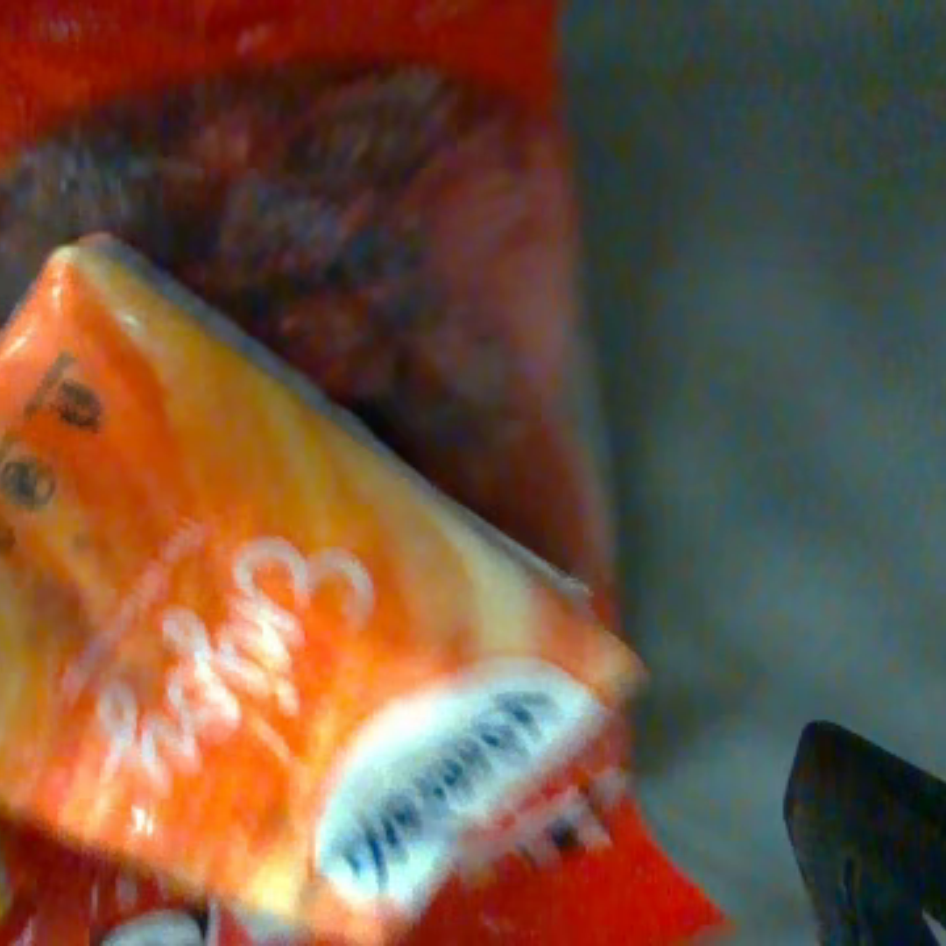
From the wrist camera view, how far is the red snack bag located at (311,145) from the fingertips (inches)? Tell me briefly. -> Roughly 2.9 inches.
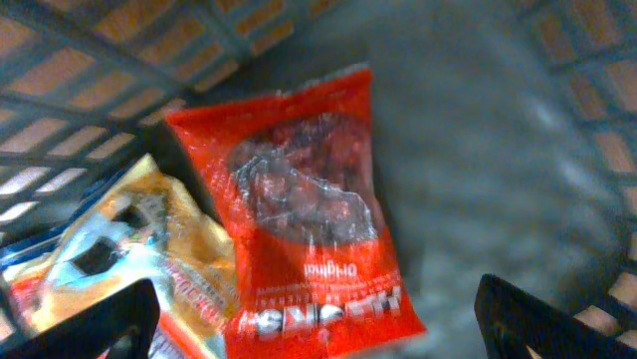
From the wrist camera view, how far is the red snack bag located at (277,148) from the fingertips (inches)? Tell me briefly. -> Roughly 3.9 inches.
